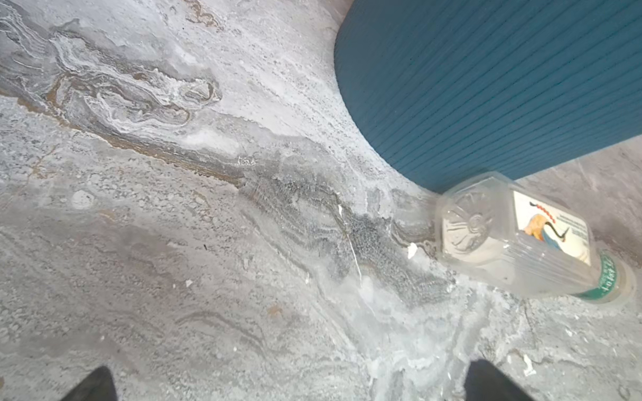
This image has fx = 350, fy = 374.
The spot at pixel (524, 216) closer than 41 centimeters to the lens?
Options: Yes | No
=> Yes
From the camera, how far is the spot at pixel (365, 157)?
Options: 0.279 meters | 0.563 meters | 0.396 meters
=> 0.279 meters
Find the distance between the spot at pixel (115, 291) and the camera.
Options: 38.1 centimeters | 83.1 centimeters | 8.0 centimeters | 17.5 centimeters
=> 17.5 centimeters
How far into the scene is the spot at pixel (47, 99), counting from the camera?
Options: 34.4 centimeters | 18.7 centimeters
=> 18.7 centimeters
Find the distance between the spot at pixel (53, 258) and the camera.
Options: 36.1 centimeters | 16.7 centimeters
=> 16.7 centimeters
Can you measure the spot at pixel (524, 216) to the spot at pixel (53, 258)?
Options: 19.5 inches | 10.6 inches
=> 10.6 inches
